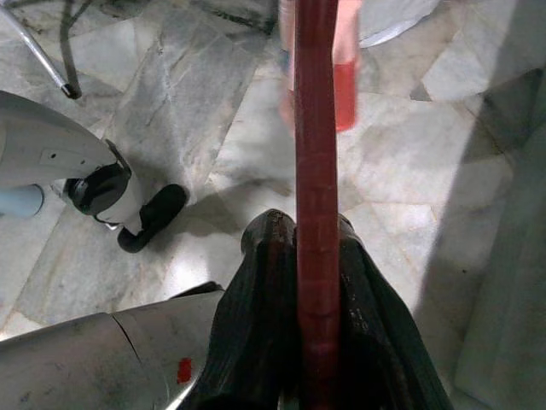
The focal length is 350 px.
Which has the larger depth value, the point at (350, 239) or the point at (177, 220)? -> the point at (177, 220)
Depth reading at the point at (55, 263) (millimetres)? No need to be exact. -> ~790 mm
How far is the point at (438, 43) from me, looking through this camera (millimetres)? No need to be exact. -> ~862 mm
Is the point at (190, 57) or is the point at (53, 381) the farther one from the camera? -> the point at (190, 57)
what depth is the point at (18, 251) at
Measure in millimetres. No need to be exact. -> ~806 mm
